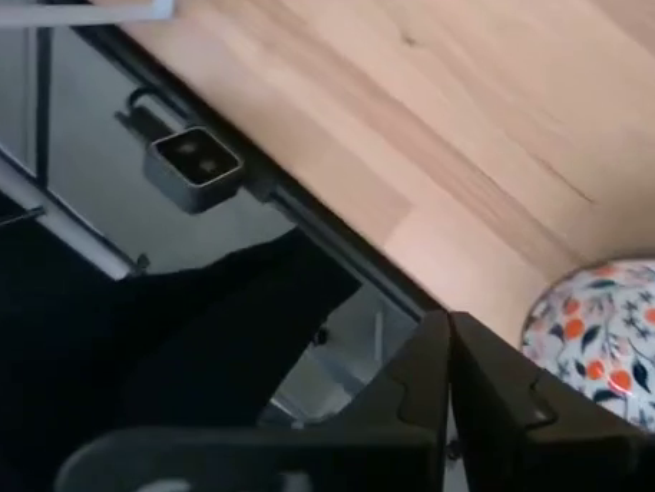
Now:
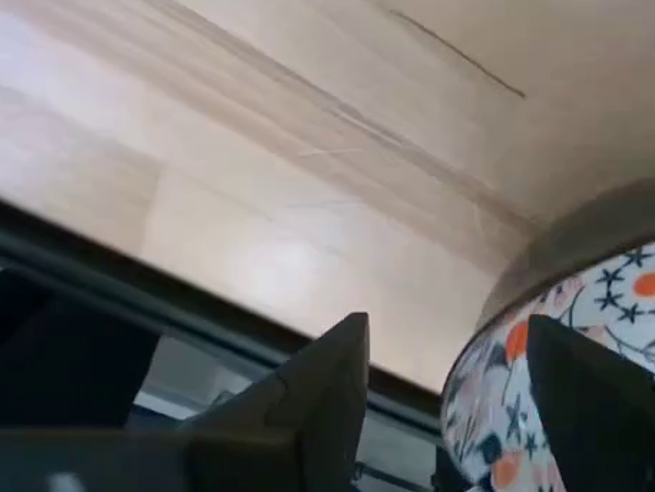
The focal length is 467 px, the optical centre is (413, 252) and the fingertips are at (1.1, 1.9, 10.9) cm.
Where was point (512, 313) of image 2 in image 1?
[568, 310]
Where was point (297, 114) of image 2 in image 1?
[488, 197]
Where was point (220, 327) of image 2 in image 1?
[399, 291]
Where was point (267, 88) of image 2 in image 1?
[478, 184]
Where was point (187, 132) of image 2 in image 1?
[432, 194]
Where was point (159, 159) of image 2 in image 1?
[412, 203]
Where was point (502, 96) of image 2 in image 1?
[584, 203]
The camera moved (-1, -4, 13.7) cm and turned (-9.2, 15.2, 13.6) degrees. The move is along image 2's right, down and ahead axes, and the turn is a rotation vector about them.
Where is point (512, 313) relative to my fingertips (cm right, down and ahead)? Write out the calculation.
Match in image 1: (568, 310)
Lens distortion: small
With the camera's turn undone = (568, 310) rotated by (9.2, -15.2, -13.6) degrees = (439, 212)
Parallax in y = 212 - 313 = -101 px
Pixels from centre = 212 - 252 = -40 px
Depth = (focal length · move down - pixels from centre · move ahead) / parallax = (467 · (-4) - (-40) · 13.7) / (-101) = (-1868 - (-548)) / (-101) = -1320 / (-101) = 13.1 cm
Right of the camera = (x - centre x) · depth / focal length = (512 - 413) · 13.1 / 467 = 2.8 cm
Down from the camera = (y - centre y) · depth / focal length = (313 - 252) · 13.1 / 467 = 1.7 cm
From the fingertips = (right, down, depth) - fingertips = (2.8, 1.7, 13.1) - (1.1, 1.9, 10.9) = (1.7, -0.2, 2.2) cm
Between the fingers? no
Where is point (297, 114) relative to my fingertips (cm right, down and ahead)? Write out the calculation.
Match in image 1: (488, 197)
Lens distortion: small
With the camera's turn undone = (488, 197) rotated by (9.2, -15.2, -13.6) degrees = (340, 118)
Parallax in x = 340 - 297 = 43 px
Pixels from centre = 340 - 413 = -73 px
Depth = (focal length · move right - pixels from centre · move ahead) / parallax = (467 · (-1) - (-73) · 13.7) / 43 = (-467 - (-1000.1)) / 43 = 533.1 / 43 = 12.4 cm
Right of the camera = (x - centre x) · depth / focal length = (297 - 413) · 12.4 / 467 = -3.1 cm
Down from the camera = (y - centre y) · depth / focal length = (114 - 252) · 12.4 / 467 = -3.7 cm
From the fingertips = (right, down, depth) - fingertips = (-3.1, -3.7, 12.4) - (1.1, 1.9, 10.9) = (-4.2, -5.6, 1.5) cm
Between the fingers? no
